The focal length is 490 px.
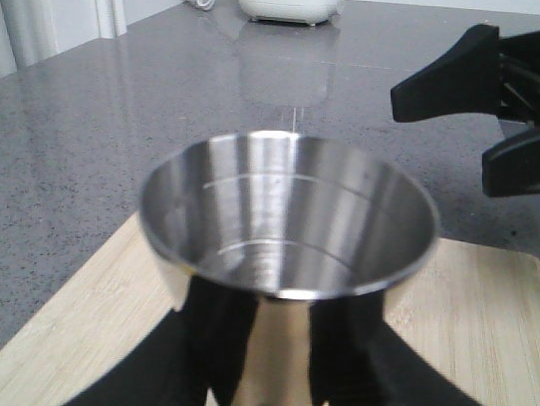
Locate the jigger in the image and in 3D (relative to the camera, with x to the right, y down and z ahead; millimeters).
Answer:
[287, 255], at (4, 11, 101)

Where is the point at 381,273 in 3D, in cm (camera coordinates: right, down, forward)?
(2.1, 1.3, 9.3)

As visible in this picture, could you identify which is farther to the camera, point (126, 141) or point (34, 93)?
point (34, 93)

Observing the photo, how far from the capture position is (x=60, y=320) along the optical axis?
268 mm

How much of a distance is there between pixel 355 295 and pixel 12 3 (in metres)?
0.74

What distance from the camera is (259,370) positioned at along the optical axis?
0.07 metres

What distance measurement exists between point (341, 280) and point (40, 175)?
0.40 metres

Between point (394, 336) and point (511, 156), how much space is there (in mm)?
151

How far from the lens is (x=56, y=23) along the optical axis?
2.407 feet

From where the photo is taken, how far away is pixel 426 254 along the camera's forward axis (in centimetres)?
7.2

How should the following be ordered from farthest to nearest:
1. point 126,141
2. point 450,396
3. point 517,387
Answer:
point 126,141, point 517,387, point 450,396

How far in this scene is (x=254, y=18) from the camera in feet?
3.30

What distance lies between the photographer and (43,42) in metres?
0.72

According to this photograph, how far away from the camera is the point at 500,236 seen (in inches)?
15.05

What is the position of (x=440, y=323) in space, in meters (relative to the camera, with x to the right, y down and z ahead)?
(0.094, 0.066, 0.277)

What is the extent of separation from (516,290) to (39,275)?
0.978 feet

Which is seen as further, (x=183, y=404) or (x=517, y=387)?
(x=517, y=387)

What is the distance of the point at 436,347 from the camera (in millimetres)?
262
